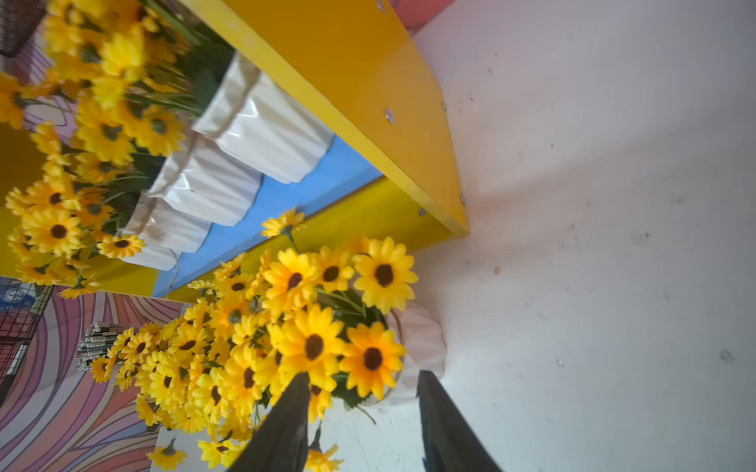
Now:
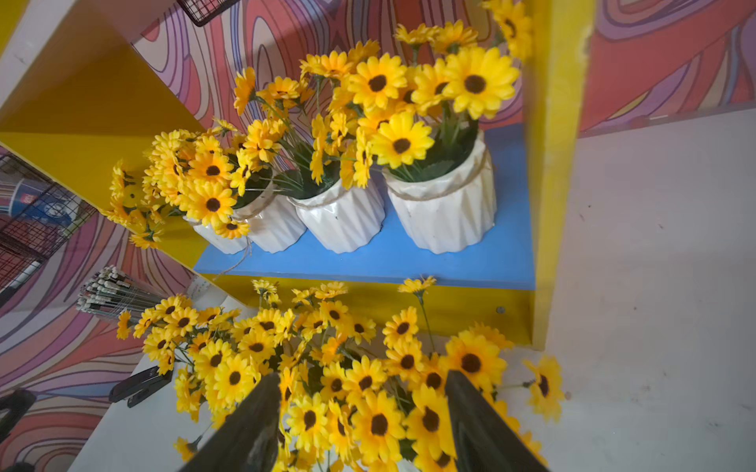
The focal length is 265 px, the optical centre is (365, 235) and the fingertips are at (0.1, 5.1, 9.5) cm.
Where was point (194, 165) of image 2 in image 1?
[34, 201]
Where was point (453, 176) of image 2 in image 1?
[224, 87]
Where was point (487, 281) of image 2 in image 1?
[337, 188]
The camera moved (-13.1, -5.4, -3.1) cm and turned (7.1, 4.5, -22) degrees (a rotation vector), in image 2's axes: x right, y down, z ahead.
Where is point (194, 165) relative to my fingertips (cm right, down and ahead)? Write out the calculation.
Match in image 1: (34, 201)
Lens distortion: small
Corrected for the turn = (34, 201) rotated by (-7.1, -4.5, 22) degrees = (25, 98)
Disparity in x = 25 - 194 = -169 px
Pixels from centre = 25 - 365 = -340 px
Depth = (focal length × move right - pixels from centre × move ahead) / disparity = (265 × (-13.1) - (-340) × (-3.1)) / (-169) = (-3471.5 - 1054) / (-169) = -4525.5 / (-169) = 26.8 cm
Right of the camera ≈ -17.3 cm
Down from the camera ≈ -6.6 cm
Offset = (right, down, depth) - fingertips = (-17.3, -6.6, 26.8) - (0.1, 5.1, 9.5) = (-17.4, -11.7, 17.3) cm
Between the fingers? no
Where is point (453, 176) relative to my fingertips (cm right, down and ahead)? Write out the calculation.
Match in image 1: (224, 87)
Lens distortion: small
Corrected for the turn = (224, 87) rotated by (-7.1, -4.5, 22) degrees = (266, 79)
Disparity in x = 266 - 453 = -187 px
Pixels from centre = 266 - 365 = -99 px
Depth = (focal length × move right - pixels from centre × move ahead) / disparity = (265 × (-13.1) - (-99) × (-3.1)) / (-187) = (-3471.5 - 306.9) / (-187) = -3778.4 / (-187) = 20.2 cm
Right of the camera ≈ 6.7 cm
Down from the camera ≈ -4.2 cm
Offset = (right, down, depth) - fingertips = (6.7, -4.2, 20.2) - (0.1, 5.1, 9.5) = (6.6, -9.3, 10.7) cm
Between the fingers? no
